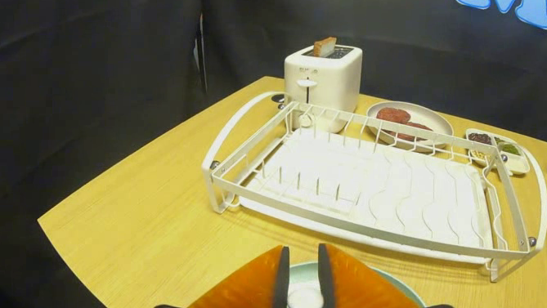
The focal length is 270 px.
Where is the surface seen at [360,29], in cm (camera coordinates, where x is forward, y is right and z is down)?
(67.3, 24.5, -41.7)

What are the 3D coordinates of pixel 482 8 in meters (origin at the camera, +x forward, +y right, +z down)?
(0.471, 0.576, -0.476)

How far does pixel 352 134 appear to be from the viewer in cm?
51.3

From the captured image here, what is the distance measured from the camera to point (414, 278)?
231mm

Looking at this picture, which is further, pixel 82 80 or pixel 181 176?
pixel 82 80

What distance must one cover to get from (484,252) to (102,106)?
90.3cm

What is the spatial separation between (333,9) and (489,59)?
1.648ft

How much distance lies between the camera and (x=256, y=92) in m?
0.74

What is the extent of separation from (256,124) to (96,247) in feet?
1.32

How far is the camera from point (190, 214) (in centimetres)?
33.7

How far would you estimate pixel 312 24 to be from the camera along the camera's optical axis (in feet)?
2.37

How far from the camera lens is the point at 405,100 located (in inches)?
28.74

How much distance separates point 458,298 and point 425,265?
6.5 cm

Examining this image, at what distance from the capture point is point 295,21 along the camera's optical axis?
2.423ft

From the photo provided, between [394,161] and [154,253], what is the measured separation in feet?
1.29

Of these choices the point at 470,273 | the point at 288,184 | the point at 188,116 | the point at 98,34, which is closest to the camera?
the point at 470,273

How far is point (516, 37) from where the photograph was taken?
0.46 metres

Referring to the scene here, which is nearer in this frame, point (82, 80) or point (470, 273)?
point (470, 273)

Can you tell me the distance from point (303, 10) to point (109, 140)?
0.76 m

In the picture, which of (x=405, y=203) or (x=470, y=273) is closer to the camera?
(x=470, y=273)

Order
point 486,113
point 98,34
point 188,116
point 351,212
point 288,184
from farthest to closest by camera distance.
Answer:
1. point 188,116
2. point 486,113
3. point 98,34
4. point 288,184
5. point 351,212

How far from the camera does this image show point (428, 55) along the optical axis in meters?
0.63

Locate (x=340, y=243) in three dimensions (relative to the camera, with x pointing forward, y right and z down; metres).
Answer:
(0.287, 0.075, 0.120)
